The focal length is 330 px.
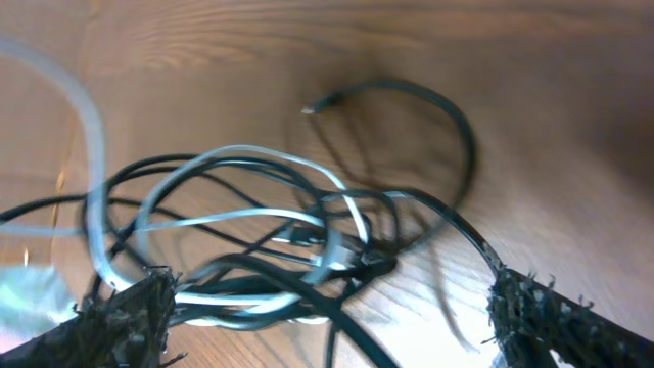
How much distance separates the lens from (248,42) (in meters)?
0.345

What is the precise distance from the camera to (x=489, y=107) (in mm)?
185

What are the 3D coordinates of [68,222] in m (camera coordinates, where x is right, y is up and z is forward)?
(-0.553, -0.087, 0.712)

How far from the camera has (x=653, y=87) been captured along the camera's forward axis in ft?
0.468

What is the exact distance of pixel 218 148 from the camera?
1.184 feet

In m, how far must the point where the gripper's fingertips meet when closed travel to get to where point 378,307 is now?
0.135

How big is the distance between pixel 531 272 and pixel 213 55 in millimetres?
378

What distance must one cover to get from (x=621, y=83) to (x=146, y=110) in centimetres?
54.0

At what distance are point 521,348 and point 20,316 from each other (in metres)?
1.075

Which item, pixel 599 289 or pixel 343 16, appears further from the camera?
pixel 343 16

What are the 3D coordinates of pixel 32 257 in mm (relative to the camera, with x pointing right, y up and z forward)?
(-685, -176, 771)

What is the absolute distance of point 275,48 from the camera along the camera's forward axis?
0.314 m

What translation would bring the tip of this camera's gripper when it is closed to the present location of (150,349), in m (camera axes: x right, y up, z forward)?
(-0.044, -0.007, -0.012)

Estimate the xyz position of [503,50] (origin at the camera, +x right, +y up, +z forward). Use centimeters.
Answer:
(10.0, 7.3, 18.3)

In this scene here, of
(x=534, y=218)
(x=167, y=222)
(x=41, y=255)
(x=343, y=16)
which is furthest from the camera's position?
(x=41, y=255)

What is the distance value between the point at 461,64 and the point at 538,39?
40 mm

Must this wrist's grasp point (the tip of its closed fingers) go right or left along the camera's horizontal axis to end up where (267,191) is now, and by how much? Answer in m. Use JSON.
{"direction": "left", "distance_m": 0.051}

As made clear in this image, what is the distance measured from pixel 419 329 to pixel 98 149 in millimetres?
674

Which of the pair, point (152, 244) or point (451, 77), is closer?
point (451, 77)

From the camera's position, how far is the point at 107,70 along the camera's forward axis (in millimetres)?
649

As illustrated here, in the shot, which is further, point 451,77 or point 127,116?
point 127,116

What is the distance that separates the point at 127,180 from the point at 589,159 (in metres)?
0.570

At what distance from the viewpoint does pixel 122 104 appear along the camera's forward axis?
57.5cm

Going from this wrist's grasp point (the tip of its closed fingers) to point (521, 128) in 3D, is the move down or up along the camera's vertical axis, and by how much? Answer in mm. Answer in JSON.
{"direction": "up", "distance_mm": 63}

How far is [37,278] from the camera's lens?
2.587 ft

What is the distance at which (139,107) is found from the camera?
1.709ft

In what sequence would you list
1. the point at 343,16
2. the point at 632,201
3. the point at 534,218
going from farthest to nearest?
the point at 343,16, the point at 534,218, the point at 632,201
